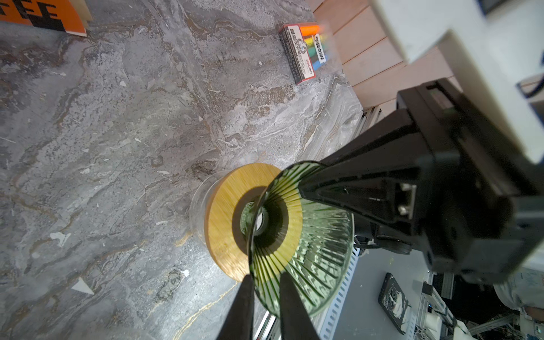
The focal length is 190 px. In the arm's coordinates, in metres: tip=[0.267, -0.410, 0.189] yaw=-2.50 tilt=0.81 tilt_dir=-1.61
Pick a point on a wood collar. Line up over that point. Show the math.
Wood collar: pixel (229, 212)
Where the gripper would land: (218, 255)
Gap right in the picture ≈ 0.008 m
Gap up in the picture ≈ 0.030 m
Picture right, in the arm's axes = (cos(yaw), sin(yaw)) = (cos(-2.50), sin(-2.50)) = (-0.801, -0.598)
Picture up, in the arm's axes = (-sin(yaw), cos(yaw)) = (0.598, -0.801)
Move = gap right × picture right + gap up × picture up = 0.008 × (-0.801, -0.598) + 0.030 × (0.598, -0.801) = (0.012, -0.029) m
New position = tip + move = (0.267, -0.410) + (0.012, -0.029) = (0.279, -0.439) m
Distance to move = √(0.012² + (-0.029)²) = 0.031 m
Already lined up (within 0.02 m)? 0.031 ≥ 0.02, so no
